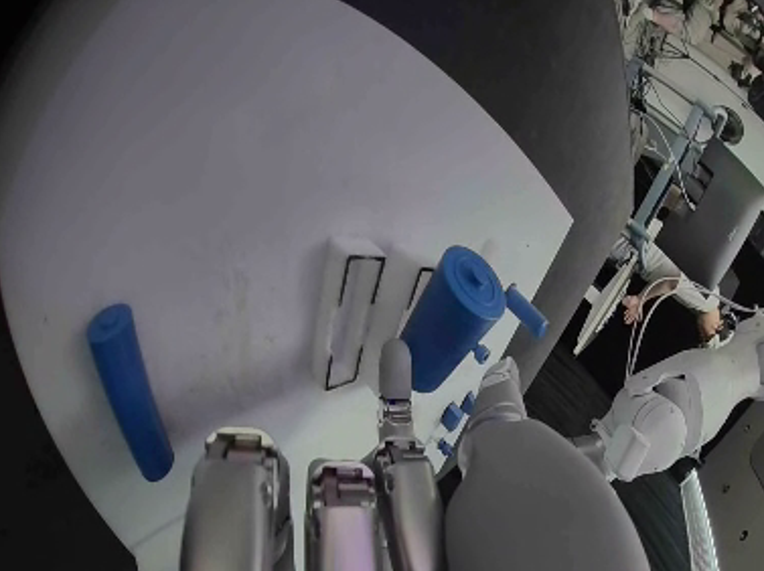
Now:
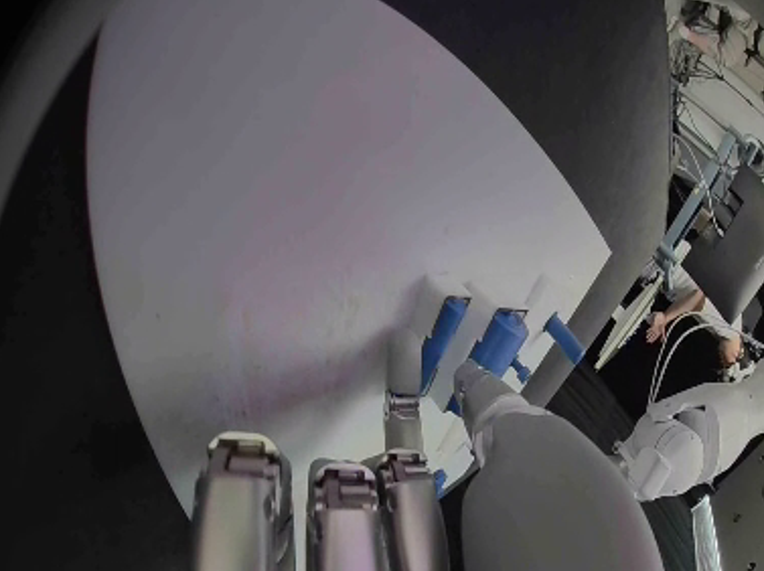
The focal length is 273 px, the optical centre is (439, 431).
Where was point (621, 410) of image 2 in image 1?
[601, 392]
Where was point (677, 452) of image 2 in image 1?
[657, 427]
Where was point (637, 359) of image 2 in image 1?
[615, 339]
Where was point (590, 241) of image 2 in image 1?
[549, 209]
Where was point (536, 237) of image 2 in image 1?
[474, 196]
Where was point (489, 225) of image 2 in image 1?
[408, 179]
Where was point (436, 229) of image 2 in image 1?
[337, 186]
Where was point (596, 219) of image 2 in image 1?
[551, 181]
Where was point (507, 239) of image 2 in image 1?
[436, 197]
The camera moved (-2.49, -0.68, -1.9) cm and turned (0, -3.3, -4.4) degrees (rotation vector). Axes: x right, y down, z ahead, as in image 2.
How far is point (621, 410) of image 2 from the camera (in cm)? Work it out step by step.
Same point in image 1: (601, 392)
Lens distortion: too large to triangulate
Depth ≈ 213.5 cm
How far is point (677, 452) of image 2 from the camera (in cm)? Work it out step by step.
Same point in image 1: (657, 427)
Lens distortion: too large to triangulate
Depth ≈ 26.3 cm
